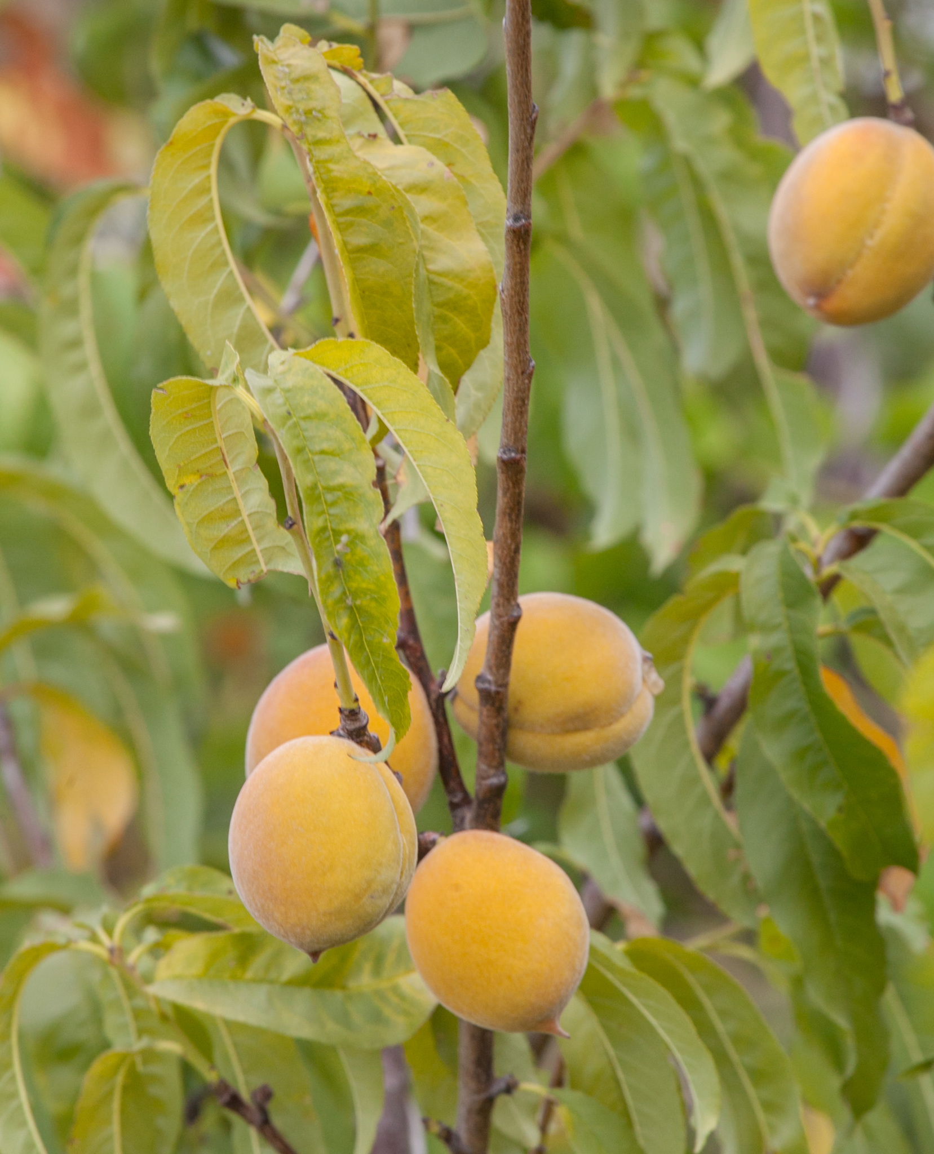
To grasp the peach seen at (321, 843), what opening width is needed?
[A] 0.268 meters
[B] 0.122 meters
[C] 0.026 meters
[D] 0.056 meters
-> [D]
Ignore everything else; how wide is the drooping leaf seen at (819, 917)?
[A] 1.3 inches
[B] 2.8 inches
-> [A]
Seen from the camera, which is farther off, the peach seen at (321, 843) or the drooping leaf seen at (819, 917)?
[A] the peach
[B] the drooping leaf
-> [B]
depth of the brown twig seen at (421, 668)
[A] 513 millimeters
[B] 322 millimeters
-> [A]
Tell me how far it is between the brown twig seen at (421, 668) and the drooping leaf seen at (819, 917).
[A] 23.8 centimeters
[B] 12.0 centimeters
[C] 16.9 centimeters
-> [C]
